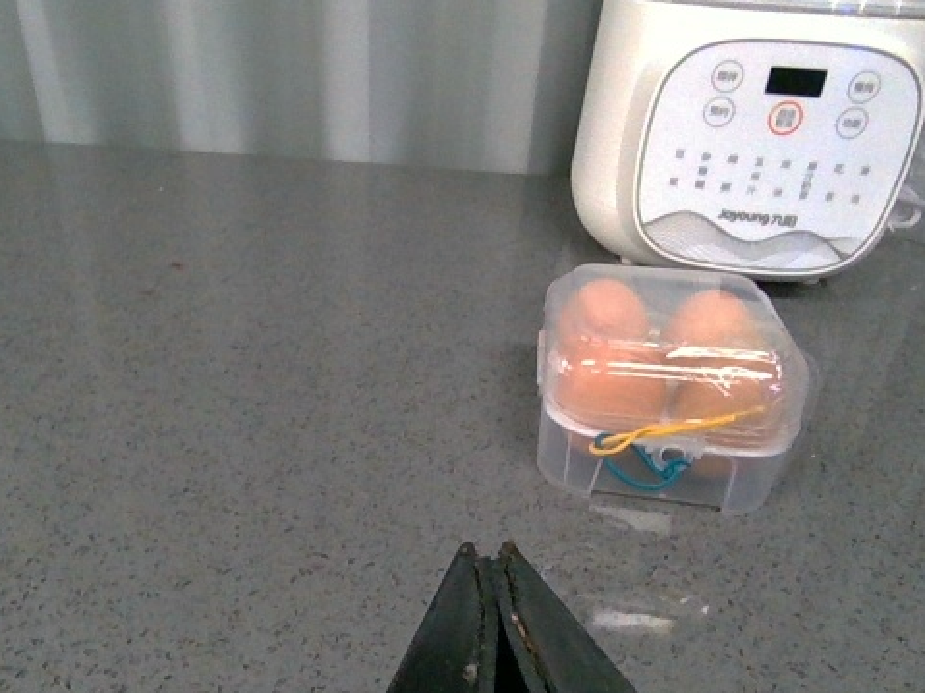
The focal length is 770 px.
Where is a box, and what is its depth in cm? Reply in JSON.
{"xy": [671, 369], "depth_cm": 29.6}
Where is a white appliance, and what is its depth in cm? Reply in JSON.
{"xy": [765, 74], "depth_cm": 43.7}
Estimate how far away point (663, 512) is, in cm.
31.5
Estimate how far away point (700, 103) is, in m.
0.450
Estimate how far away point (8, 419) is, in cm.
35.0
